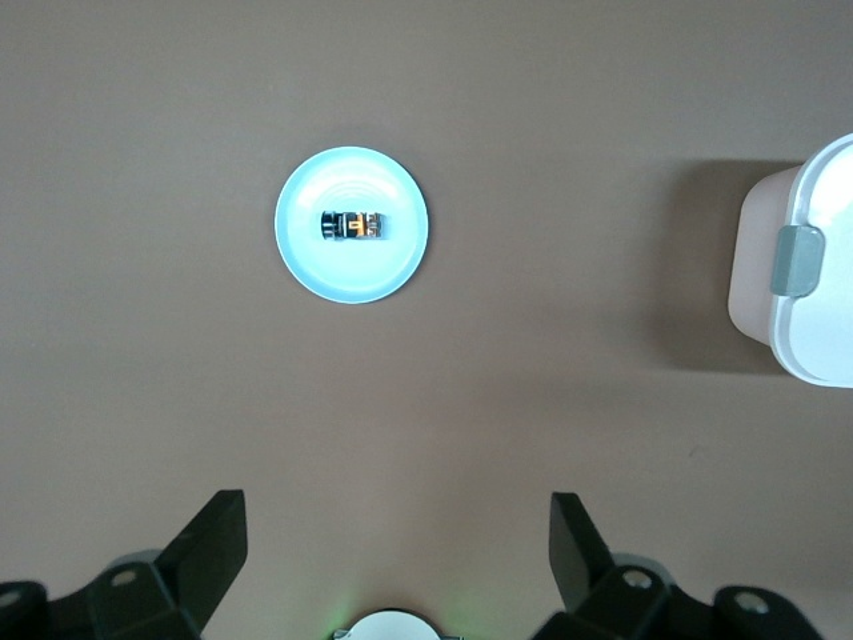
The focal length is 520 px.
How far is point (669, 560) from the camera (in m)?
0.702
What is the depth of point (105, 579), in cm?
10.4
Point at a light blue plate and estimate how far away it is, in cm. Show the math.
Location: (344, 179)
Edge pixels: (351, 147), (351, 303)
Apparent span = 303 - 147 = 156 px
Real span: about 18.6 cm
Depth = focal length * real span / apparent span = 520 * 18.6 / 156 = 62.0 cm
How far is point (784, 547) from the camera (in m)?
0.693
